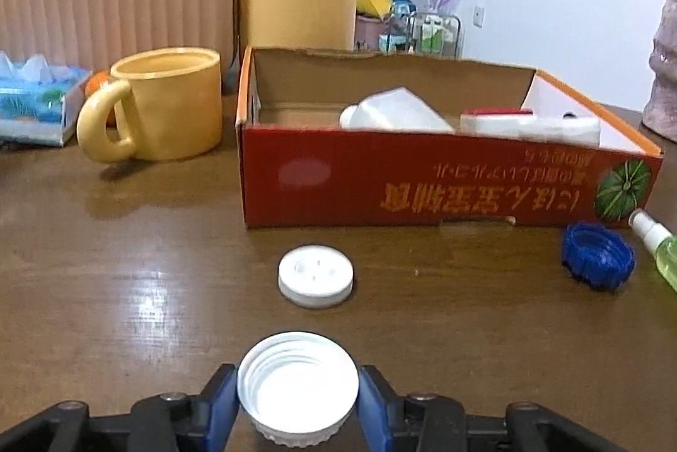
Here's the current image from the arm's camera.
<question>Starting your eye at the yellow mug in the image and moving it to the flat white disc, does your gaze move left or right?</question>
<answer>right</answer>
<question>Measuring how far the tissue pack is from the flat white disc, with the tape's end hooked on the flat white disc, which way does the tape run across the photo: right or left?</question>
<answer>left</answer>
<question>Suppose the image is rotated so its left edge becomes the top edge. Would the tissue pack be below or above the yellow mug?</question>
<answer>above</answer>
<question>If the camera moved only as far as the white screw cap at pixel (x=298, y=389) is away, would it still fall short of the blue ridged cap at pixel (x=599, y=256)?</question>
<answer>yes</answer>
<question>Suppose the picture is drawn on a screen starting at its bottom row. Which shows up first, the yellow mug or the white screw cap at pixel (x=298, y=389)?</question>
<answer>the white screw cap</answer>
